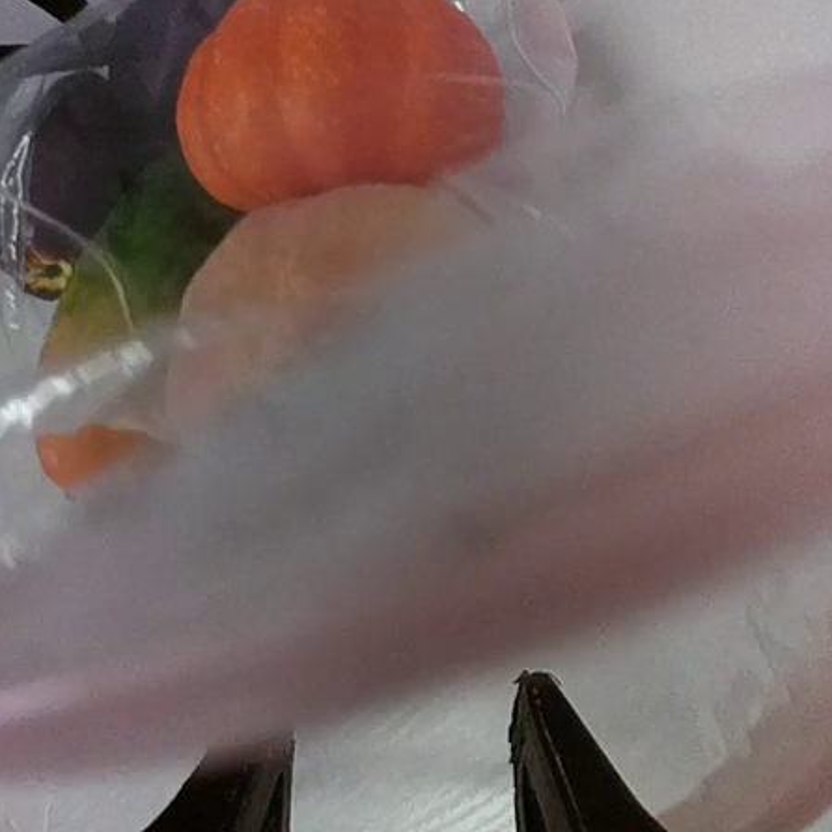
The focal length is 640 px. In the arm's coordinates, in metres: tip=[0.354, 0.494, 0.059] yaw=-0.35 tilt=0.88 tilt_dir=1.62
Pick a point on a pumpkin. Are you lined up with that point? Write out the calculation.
Pumpkin: pixel (344, 88)
Spot straight below the gripper: (507, 668)
Gap right in the picture: about -0.013 m
Gap up in the picture: about 0.136 m
Picture right, in the arm's axes = (cos(yaw), sin(yaw)) = (cos(-0.35), sin(-0.35)) = (0.939, -0.343)
Picture up, in the arm's axes = (-sin(yaw), cos(yaw)) = (0.343, 0.939)
Move = gap right * picture right + gap up * picture up = -0.013 * (0.939, -0.343) + 0.136 * (0.343, 0.939) = (0.034, 0.132) m
Goal = tip + move = (0.354, 0.494) + (0.034, 0.132) = (0.388, 0.626) m
Length of the move = sqrt(0.034^2 + 0.132^2) = 0.136 m
Lined up (within 0.02 m)? 0.136 >= 0.02, so no
